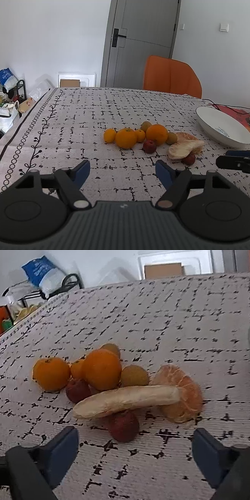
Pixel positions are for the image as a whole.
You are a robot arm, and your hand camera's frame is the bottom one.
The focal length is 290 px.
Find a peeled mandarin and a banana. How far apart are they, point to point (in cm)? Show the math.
Peeled mandarin: at (182, 393), depth ≈ 22.7 cm
Banana: at (126, 402), depth ≈ 22.3 cm
Difference across the image ≈ 4.5 cm
Depth difference = 22.7 - 22.3 = 0.4 cm
Straight-line distance = √(difference across the image² + depth difference²) = √(4.5² + 0.4²) = 4.5 cm
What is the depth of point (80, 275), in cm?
199.0
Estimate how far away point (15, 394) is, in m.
0.320
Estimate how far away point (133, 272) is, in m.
1.856
